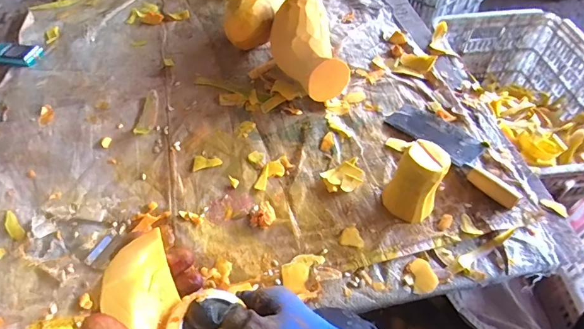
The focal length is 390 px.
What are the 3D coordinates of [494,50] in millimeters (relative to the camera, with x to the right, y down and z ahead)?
(587, -332, 1139)

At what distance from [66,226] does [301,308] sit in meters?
0.49

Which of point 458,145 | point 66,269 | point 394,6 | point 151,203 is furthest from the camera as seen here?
point 394,6

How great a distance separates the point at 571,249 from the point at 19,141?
0.95m

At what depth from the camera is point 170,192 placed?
0.66m

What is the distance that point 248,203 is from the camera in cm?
64.2

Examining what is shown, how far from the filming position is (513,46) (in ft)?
3.65

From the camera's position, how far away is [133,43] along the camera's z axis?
0.92 m

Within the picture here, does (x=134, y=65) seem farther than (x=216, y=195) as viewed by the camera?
Yes

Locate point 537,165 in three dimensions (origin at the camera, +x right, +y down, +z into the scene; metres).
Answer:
(0.440, 0.002, 0.705)

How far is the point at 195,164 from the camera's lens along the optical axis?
69.0 centimetres

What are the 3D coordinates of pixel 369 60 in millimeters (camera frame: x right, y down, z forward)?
(171, -231, 869)

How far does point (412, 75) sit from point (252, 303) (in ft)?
2.23

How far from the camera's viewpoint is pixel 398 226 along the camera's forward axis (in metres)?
0.62

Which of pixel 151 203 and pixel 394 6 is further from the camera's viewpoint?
pixel 394 6

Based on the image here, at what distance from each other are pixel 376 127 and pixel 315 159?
14.5 centimetres

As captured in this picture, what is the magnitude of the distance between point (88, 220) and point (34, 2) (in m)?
0.75

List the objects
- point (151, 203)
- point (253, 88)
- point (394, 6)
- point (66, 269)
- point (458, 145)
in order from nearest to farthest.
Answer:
point (66, 269)
point (151, 203)
point (458, 145)
point (253, 88)
point (394, 6)

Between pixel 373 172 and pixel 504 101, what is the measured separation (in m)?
0.41

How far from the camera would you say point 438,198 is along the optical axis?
645mm

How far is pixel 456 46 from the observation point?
1.10 meters

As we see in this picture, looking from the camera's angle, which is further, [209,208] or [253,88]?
[253,88]

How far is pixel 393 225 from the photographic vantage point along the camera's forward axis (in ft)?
2.02
